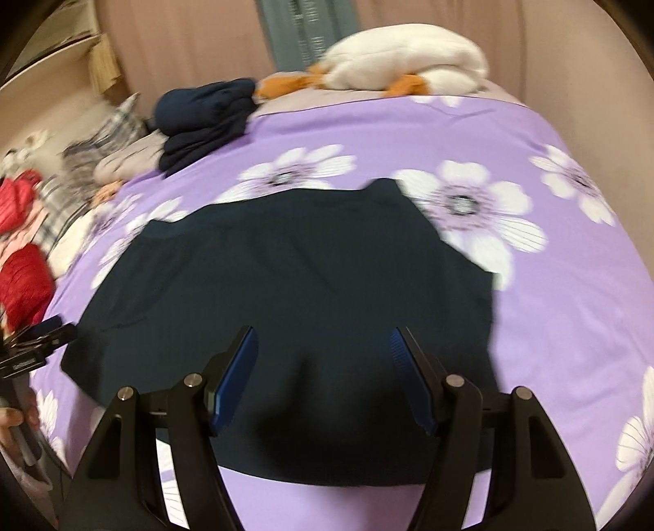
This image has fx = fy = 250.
From the lens, the point at [431, 153] is about 38 cm away.
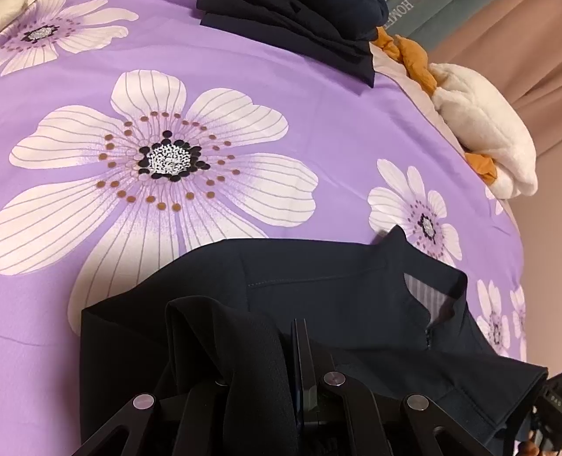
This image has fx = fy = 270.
From the lens, the point at [335, 422] is about 6 cm away.
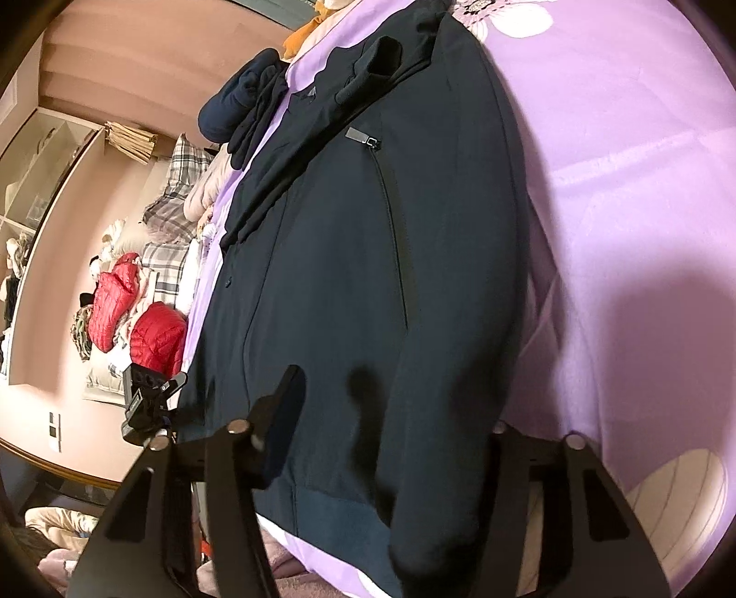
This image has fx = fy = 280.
From the lens, the point at [588, 254] is about 8 cm away.
